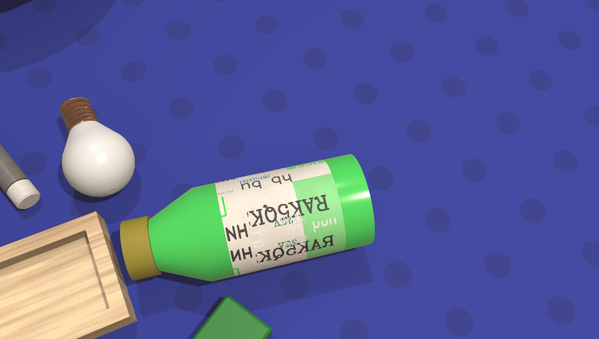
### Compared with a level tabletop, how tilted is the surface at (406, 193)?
About 0 degrees.

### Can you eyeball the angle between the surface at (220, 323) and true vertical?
About 90 degrees.

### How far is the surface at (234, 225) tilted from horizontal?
About 16 degrees.

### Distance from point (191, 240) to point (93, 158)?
About 7 centimeters.

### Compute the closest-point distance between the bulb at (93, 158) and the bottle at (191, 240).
About 2 centimeters.

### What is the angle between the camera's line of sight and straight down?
About 22 degrees.

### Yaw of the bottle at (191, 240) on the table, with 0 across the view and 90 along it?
About 14 degrees.

